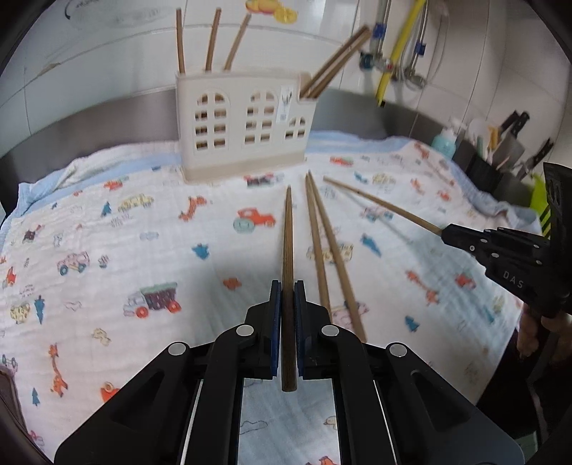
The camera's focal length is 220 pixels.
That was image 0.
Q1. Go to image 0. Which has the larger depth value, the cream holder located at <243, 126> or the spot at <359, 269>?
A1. That would be the cream holder located at <243, 126>.

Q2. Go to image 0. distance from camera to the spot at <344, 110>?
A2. 43.0 cm, roughly.

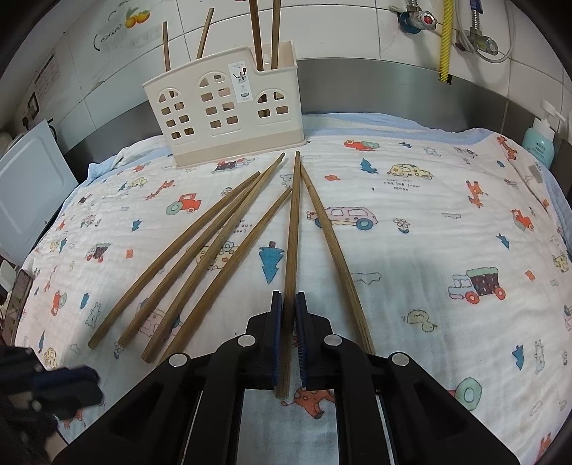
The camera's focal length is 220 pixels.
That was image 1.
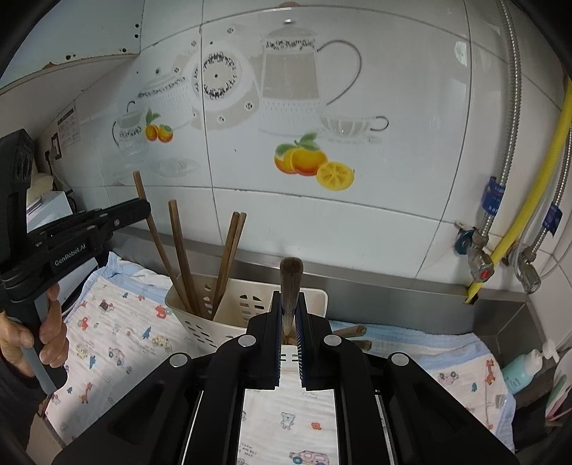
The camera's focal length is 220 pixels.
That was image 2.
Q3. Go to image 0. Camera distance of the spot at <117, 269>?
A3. 16.1 cm or so.

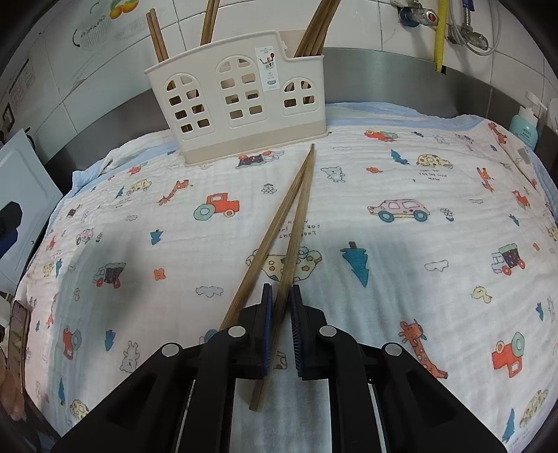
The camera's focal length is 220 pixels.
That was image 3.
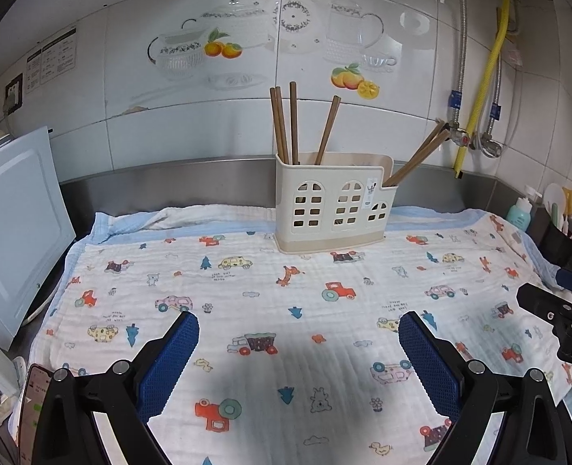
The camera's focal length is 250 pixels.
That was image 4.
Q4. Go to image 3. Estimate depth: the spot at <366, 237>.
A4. Somewhere near 14.7 cm.

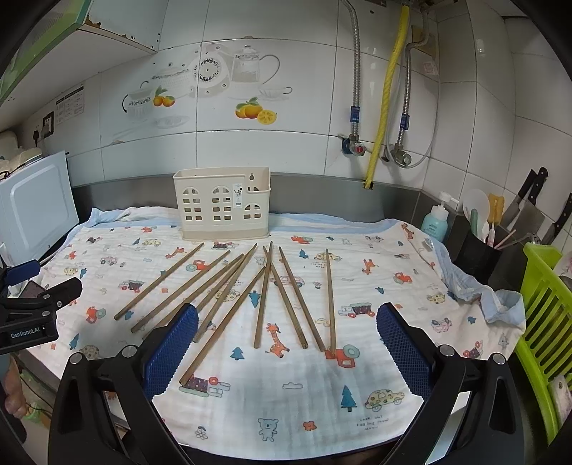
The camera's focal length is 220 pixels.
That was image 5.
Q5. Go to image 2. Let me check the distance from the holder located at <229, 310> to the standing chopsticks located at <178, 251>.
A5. approx 10.7 cm

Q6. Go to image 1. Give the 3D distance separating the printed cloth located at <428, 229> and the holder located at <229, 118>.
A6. It's about 24.6 cm.

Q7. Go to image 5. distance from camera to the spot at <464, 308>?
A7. Depth: 30.2 cm.

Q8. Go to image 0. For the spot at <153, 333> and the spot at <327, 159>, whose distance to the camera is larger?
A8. the spot at <327, 159>

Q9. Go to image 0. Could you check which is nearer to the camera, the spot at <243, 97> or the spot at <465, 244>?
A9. That's the spot at <465, 244>.

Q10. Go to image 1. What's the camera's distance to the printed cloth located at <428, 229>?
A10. Somewhere near 15.2 cm.

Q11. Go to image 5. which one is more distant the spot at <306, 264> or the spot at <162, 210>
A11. It's the spot at <162, 210>.

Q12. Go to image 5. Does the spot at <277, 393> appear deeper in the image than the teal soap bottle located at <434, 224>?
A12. No

